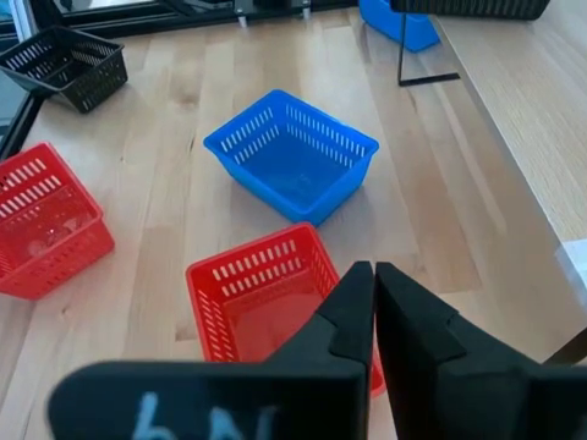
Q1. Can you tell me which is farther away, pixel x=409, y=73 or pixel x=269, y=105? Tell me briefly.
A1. Pixel x=409, y=73 is the farther one.

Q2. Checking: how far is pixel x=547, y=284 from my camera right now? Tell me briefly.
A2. Somewhere near 32.7 centimetres.

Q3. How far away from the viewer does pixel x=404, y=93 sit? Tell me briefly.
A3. Around 51.8 centimetres.

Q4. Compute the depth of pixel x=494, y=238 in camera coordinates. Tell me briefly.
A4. Close to 36.1 centimetres.

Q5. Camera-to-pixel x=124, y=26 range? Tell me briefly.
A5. Depth: 67.5 centimetres.

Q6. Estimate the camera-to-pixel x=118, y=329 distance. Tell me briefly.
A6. I'd say 35.3 centimetres.

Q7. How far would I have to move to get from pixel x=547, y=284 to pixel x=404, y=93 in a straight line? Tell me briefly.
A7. roughly 30.4 centimetres

